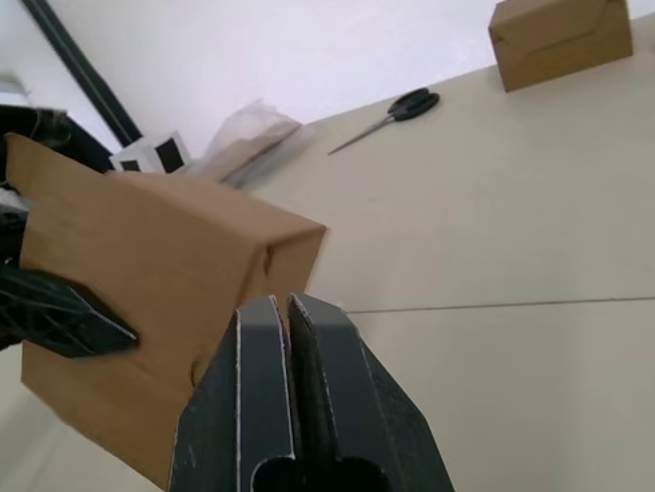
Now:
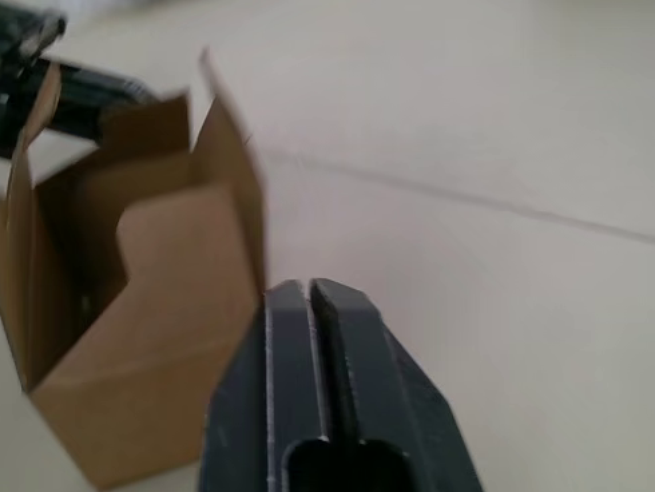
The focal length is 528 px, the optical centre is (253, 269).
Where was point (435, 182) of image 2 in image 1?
[454, 304]
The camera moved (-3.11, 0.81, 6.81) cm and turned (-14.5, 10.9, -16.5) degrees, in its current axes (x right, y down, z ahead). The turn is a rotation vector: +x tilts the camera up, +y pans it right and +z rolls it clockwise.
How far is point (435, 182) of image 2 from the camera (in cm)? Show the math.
Match in image 1: (454, 304)
Lens distortion: small
Without the rotation = (454, 304) rotated by (14.5, -10.9, 16.5) degrees = (348, 212)
Parallax in x = 348 - 435 = -87 px
Pixels from centre = 348 - 253 = 95 px
Depth = (focal length * move right - pixels from centre * move ahead) / parallax = (528 * (-3.11) - 95 * 6.81) / (-87) = (-1642.08 - 646.95) / (-87) = -2289.03 / (-87) = 26.3 cm
